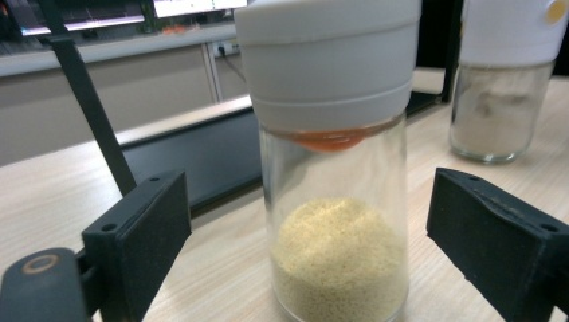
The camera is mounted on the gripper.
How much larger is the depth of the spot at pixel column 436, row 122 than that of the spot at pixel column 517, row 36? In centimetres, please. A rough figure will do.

approx. 15 cm

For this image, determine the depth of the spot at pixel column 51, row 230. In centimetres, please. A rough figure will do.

approx. 25 cm

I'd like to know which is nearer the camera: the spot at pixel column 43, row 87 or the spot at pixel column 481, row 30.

the spot at pixel column 481, row 30

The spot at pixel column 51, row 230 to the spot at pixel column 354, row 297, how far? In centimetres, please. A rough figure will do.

approx. 26 cm

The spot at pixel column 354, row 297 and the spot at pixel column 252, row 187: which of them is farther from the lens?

the spot at pixel column 252, row 187

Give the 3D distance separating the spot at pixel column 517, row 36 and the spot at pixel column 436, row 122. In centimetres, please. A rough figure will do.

approx. 16 cm

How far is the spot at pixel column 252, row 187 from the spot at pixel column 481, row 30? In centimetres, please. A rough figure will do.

approx. 24 cm

